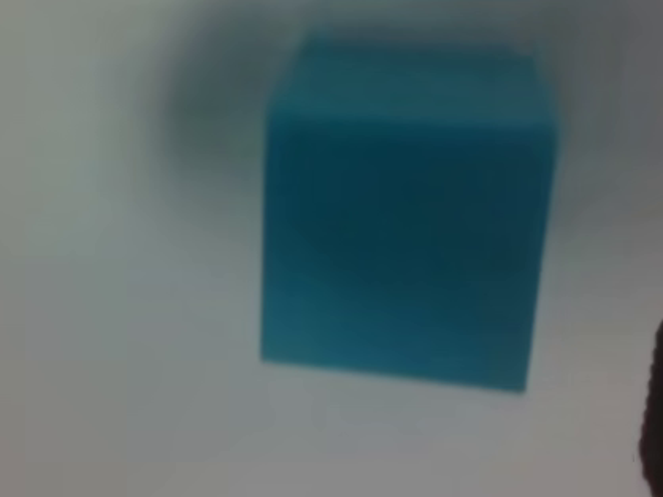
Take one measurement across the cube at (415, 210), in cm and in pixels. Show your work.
Actual span ≈ 3.9 cm
Opposite edges: (263, 192), (547, 226)
Span in pixels = √((547 - 263)² + (226 - 192)²) = 286 px
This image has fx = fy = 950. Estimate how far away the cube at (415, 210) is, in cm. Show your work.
Depth = focal length × actual span / span in pixels = 950 × 3.9 / 286 = 13.0 cm
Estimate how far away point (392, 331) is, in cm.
13.8
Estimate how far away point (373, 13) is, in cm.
16.6
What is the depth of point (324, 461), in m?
0.188
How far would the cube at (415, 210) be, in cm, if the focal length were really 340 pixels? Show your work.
Depth = focal length × actual span / span in pixels = 340 × 3.9 / 286 = 4.6 cm
